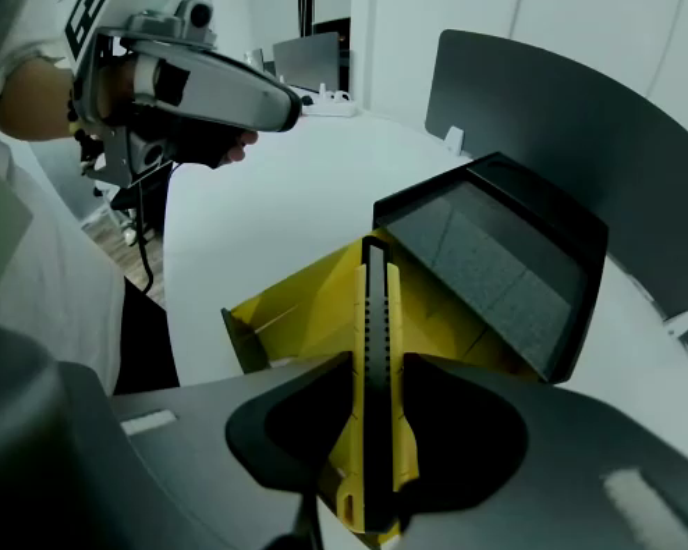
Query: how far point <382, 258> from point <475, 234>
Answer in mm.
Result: 111
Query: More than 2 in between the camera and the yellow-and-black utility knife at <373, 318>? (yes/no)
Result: Yes.
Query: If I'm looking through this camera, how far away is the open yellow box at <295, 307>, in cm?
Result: 20.9
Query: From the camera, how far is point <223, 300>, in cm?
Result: 22.1
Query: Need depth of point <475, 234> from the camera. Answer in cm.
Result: 17.5
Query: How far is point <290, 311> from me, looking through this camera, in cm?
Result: 20.7
